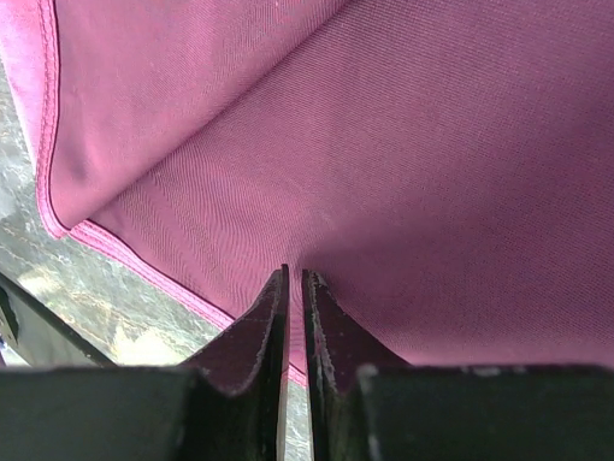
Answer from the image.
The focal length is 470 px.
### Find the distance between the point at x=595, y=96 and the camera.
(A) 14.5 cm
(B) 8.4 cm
B

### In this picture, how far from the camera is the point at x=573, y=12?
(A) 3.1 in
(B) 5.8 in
A

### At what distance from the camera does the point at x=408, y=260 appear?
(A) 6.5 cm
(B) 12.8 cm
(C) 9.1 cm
B

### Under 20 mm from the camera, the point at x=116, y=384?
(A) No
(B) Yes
A

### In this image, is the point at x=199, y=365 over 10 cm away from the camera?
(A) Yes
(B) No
B

